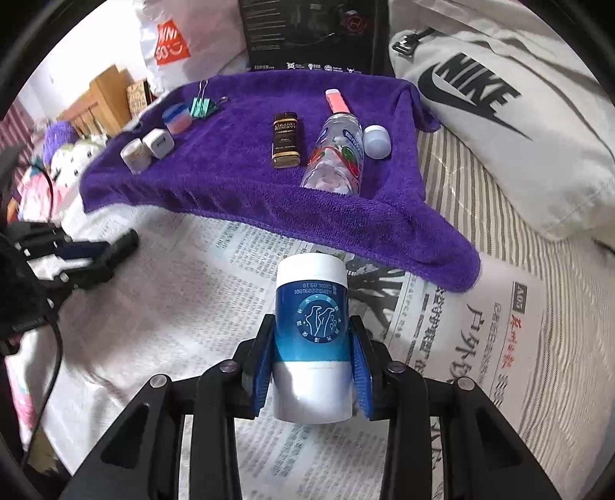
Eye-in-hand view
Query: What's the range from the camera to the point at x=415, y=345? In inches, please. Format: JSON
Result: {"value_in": 4.6}
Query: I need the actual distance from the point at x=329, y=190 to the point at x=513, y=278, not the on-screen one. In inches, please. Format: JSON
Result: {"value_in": 5.5}
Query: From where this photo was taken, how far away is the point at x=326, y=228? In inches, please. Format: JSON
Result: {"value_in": 5.2}
